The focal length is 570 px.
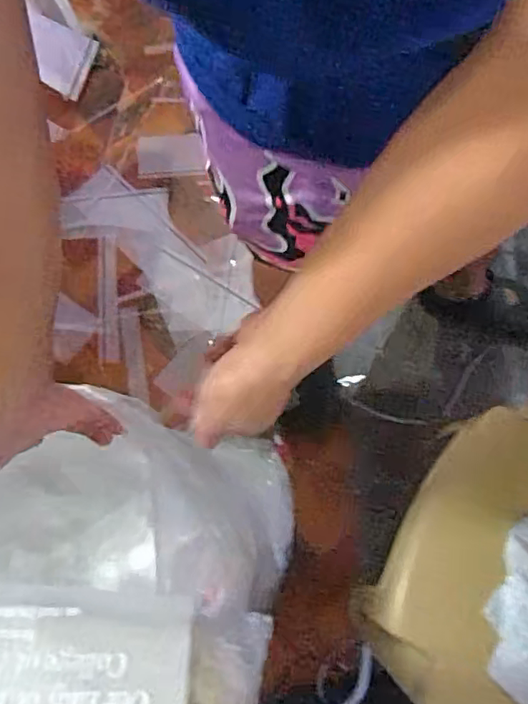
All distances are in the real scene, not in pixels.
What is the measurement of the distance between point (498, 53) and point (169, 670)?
1.228 feet

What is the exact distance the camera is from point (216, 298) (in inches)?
48.80

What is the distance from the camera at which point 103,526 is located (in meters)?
0.720

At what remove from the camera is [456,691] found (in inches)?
24.00

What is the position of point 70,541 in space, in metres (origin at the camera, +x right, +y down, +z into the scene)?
(-0.214, 0.216, 0.713)

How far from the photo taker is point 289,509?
108.5 cm

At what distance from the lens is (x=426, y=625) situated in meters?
0.631

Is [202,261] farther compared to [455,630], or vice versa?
[202,261]

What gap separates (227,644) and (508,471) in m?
0.439

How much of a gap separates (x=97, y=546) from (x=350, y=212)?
0.543 metres

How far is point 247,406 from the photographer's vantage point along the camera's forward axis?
0.378m

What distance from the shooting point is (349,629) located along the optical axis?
1023 mm

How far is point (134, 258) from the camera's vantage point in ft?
4.189

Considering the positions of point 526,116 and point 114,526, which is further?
point 114,526

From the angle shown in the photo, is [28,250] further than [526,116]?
Yes

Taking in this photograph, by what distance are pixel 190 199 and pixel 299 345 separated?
3.362 ft

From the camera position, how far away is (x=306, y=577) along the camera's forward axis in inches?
43.81

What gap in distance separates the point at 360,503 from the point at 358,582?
15.0 cm

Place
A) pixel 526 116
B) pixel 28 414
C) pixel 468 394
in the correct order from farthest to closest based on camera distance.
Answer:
pixel 468 394 → pixel 28 414 → pixel 526 116

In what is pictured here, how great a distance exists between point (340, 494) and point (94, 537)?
1.915ft

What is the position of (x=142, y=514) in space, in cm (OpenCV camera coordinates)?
(-13.6, 19.0, 71.8)

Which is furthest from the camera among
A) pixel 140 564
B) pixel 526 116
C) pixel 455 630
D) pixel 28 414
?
pixel 140 564

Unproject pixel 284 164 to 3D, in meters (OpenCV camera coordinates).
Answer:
(0.022, -0.172, 0.513)
